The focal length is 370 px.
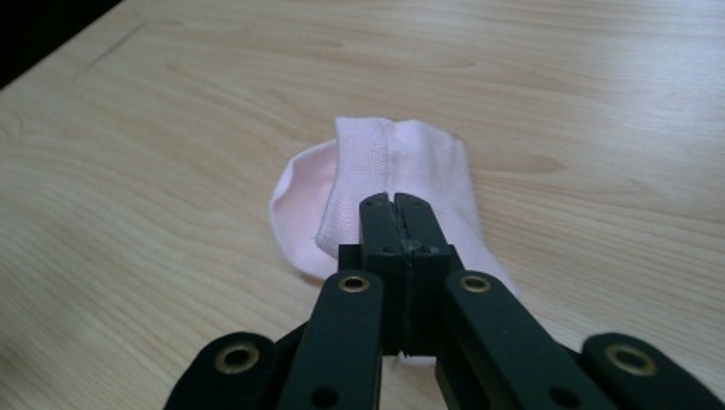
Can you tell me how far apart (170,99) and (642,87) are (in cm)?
30.7

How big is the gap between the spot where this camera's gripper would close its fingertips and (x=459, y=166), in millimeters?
77

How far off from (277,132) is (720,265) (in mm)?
222

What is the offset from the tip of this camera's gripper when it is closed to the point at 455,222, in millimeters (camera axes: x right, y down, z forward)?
(27, 1, 30)

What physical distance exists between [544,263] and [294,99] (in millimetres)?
181

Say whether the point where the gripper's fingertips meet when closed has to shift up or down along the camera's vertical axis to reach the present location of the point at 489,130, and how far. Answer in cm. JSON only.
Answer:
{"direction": "up", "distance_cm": 4.6}

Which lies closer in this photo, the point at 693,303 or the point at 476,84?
the point at 693,303

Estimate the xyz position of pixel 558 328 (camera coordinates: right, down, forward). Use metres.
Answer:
(0.074, 0.047, 0.140)

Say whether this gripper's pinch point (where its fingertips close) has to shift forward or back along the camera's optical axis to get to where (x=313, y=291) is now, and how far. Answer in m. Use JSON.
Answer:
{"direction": "forward", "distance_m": 0.057}

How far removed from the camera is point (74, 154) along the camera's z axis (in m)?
0.268

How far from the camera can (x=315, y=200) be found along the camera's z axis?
17.6 cm

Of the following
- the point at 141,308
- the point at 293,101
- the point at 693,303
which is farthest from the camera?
the point at 293,101

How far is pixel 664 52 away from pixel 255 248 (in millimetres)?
248

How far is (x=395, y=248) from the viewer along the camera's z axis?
0.262ft

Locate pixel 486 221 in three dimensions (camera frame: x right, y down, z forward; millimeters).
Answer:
(57, 8, 171)

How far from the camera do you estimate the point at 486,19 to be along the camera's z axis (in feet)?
0.838

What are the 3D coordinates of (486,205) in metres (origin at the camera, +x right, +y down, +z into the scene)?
(0.059, 0.001, 0.175)

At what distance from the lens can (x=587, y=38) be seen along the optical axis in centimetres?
22.4

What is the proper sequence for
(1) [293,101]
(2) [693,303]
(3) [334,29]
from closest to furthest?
(2) [693,303], (1) [293,101], (3) [334,29]

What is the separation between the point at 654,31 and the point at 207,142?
280 mm

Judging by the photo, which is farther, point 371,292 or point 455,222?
point 455,222

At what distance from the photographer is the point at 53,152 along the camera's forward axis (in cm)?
27.5

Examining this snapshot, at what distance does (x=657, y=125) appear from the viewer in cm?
18.0

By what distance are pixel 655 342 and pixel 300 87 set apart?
0.232 m

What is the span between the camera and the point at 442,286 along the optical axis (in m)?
0.075

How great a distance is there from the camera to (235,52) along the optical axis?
299 millimetres

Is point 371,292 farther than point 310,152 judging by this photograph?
No
